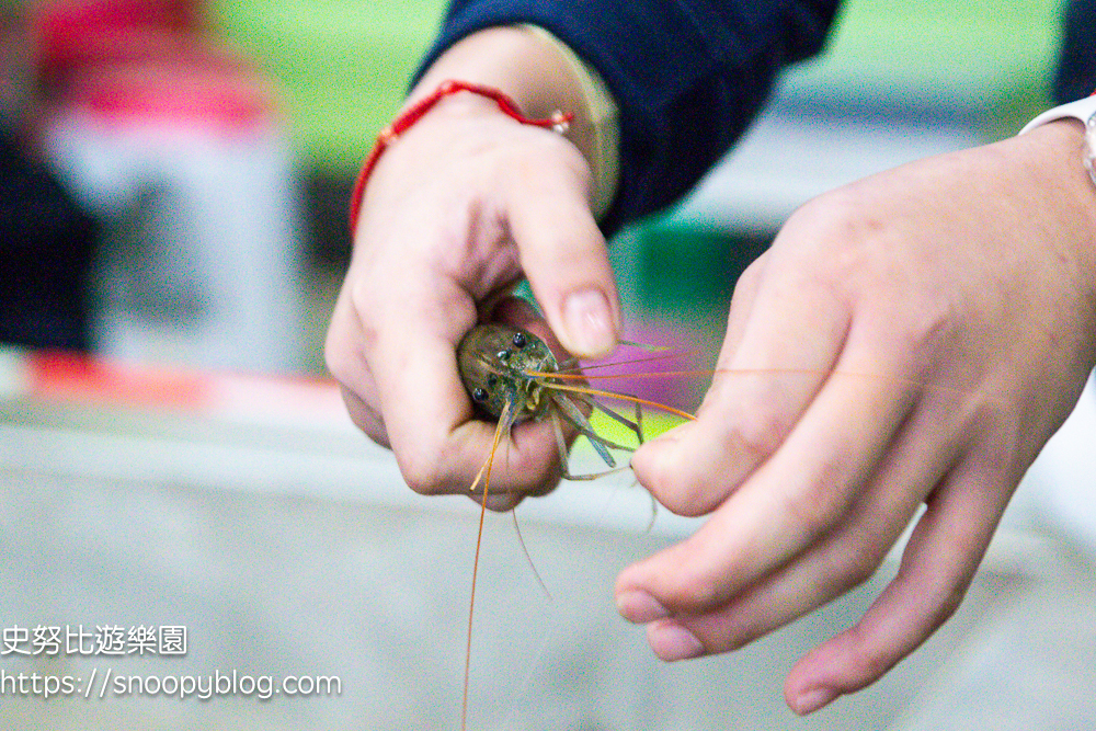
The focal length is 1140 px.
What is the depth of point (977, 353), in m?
0.229
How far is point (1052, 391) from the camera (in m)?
0.238
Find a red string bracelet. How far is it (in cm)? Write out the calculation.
Pixel: (422, 111)
Endpoints: (354, 183), (569, 113)
Span in pixels = √((569 − 354)² + (183 − 113)²) = 226 px
Actual span ≈ 6.5 cm
Depth = focal length × actual span ÷ span in pixels = 1140 × 6.5 ÷ 226 = 32.8 cm
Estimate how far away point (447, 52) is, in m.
0.343
